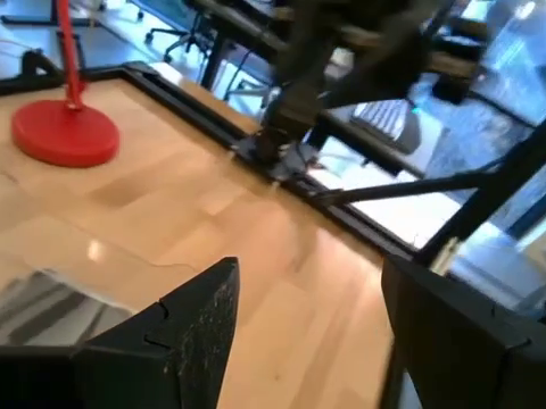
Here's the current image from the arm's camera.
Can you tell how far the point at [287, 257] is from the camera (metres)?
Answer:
0.583
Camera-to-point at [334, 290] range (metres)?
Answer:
0.573
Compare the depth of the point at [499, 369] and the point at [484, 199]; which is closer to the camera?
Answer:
point at [499, 369]
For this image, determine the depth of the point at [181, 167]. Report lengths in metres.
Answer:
0.640
